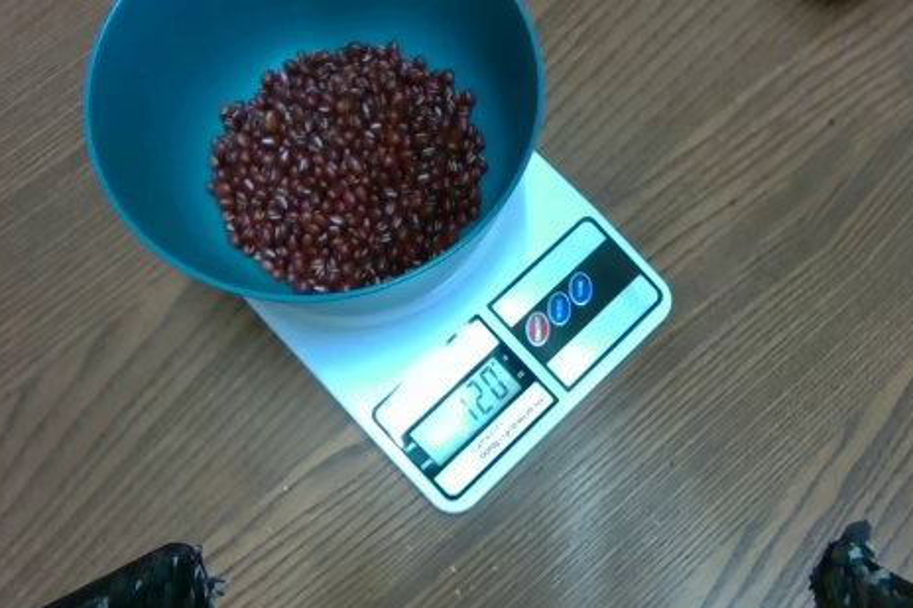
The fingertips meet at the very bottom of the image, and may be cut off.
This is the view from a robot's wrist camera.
Question: How close are the fingertips to the blue bowl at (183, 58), distance-wise?
Answer: 27.4 cm

Question: how far forward along the approach axis is the white scale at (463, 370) relative to the finger tips
Answer: 19.3 cm

Question: How far do I need to slide sideways to line up with the white scale?
Answer: left 2.6 cm

